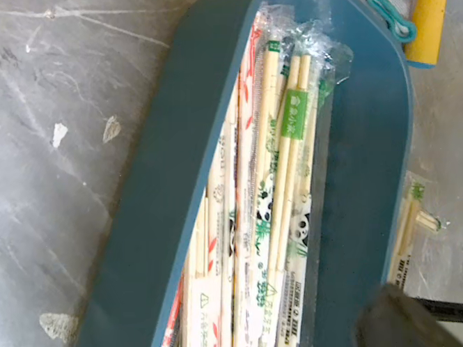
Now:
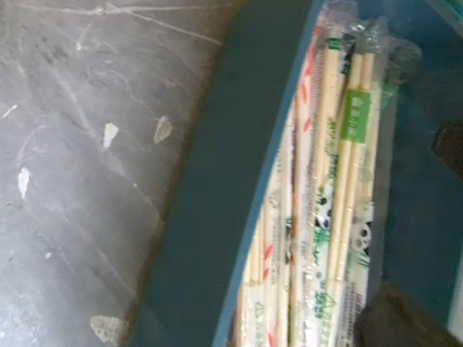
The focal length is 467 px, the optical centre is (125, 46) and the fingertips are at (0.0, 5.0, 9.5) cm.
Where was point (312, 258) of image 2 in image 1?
[254, 249]
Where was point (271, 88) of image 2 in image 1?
[211, 88]
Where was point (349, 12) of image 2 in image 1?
[287, 16]
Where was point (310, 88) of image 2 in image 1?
[252, 88]
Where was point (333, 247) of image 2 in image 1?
[274, 238]
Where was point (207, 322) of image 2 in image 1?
[149, 316]
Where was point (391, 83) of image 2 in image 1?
[327, 83]
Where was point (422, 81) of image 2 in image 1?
[355, 82]
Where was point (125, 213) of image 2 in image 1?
[75, 211]
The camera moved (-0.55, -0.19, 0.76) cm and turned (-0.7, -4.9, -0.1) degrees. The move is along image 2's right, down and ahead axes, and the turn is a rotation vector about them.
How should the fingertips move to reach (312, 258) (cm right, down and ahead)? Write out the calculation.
In image 1: (254, 249)
Lens distortion: small, but non-square pixels can throw off triangulation
Depth by eye ≈ 24.9 cm
Right of the camera ≈ 10.0 cm
Down from the camera ≈ 10.6 cm
From the fingertips = (right, down, depth) − fingertips = (10.0, 10.6, 24.9) − (0.0, 5.0, 9.5) = (10.0, 5.6, 15.4) cm
Would closing now pinch that exact spot? no
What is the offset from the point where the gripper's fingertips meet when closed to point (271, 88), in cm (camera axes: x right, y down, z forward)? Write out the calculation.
In image 1: (211, 88)
Lens distortion: small
With the camera's turn undone = (211, 88) rotated by (0.7, 4.9, 0.1) degrees = (253, 83)
Shift in x = 253 − 271 = -18 px
Pixels from centre = 253 − 125 = 128 px
Depth = (focal length × move right − pixels from centre × move ahead) ÷ shift = (467 × (-0.55) − 128 × 0.76) ÷ (-18) = (-256.85 − 97.28) ÷ (-18) = -354.13 ÷ (-18) = 19.7 cm
Right of the camera = (x − centre x) × depth ÷ focal length = (271 − 125) × 19.7 ÷ 467 = 6.2 cm
Down from the camera = (y − centre y) × depth ÷ focal length = (88 − 46) × 19.7 ÷ 467 = 1.8 cm
From the fingertips = (right, down, depth) − fingertips = (6.2, 1.8, 19.7) − (0.0, 5.0, 9.5) = (6.2, -3.2, 10.2) cm
Would closing now pinch that exact spot? no
